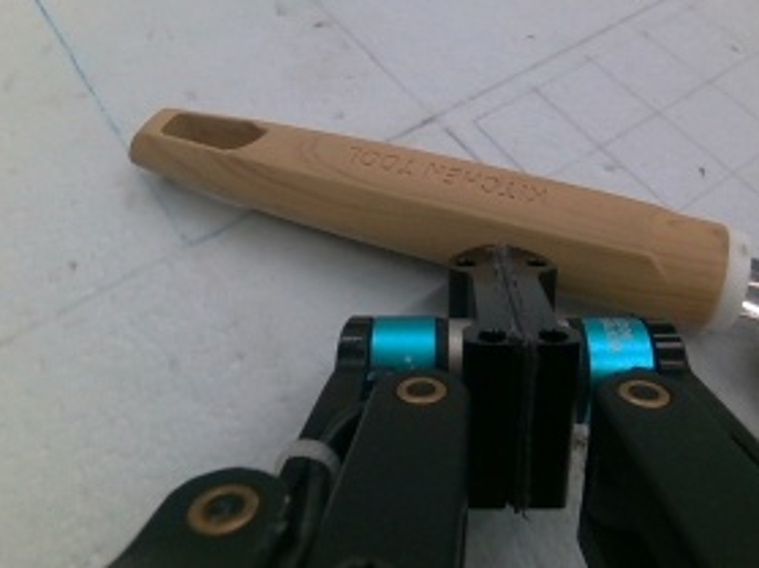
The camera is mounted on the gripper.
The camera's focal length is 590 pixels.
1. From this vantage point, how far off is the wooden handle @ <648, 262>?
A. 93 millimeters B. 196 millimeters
A
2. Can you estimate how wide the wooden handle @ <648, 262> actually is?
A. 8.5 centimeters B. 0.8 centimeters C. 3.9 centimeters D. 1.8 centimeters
D
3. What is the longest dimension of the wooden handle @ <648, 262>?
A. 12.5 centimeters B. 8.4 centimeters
A
